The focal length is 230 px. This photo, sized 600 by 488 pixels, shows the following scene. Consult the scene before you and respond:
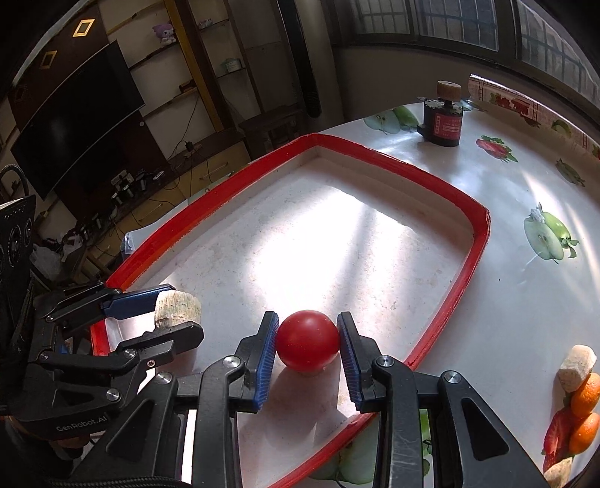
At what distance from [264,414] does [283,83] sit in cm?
207.2

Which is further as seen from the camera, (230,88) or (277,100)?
(277,100)

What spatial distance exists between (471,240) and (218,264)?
20.9 centimetres

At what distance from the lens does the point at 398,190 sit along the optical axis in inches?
7.74

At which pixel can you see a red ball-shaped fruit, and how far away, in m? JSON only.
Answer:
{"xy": [308, 344], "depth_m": 0.101}

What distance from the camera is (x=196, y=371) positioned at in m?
0.13

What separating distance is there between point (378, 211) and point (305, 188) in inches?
3.01

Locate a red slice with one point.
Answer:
[557, 432]

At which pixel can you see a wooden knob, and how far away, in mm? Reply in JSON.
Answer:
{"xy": [449, 91], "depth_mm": 188}

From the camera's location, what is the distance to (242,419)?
11.0cm

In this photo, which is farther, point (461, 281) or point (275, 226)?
point (275, 226)

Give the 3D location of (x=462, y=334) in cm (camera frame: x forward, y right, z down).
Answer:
(12.1, 10.3, 5.0)

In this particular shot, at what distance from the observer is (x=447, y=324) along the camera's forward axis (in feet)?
0.42

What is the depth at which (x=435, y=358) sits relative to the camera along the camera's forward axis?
11.7cm

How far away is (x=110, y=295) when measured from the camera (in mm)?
120

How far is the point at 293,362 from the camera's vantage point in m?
0.10

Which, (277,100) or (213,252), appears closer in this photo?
(213,252)

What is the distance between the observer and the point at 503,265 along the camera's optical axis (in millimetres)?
138

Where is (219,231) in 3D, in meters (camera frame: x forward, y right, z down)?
(0.205, -0.080, -0.026)

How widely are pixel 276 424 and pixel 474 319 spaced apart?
0.470ft
